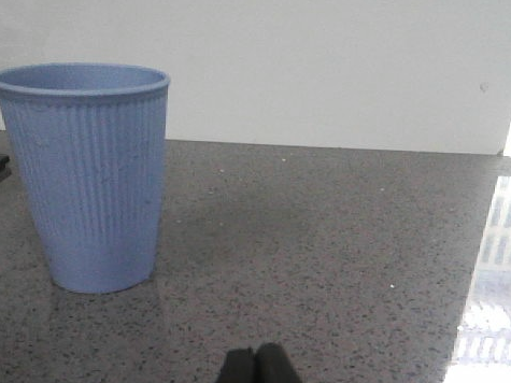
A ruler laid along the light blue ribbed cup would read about 122 millimeters.
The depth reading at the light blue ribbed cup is 241 millimeters.
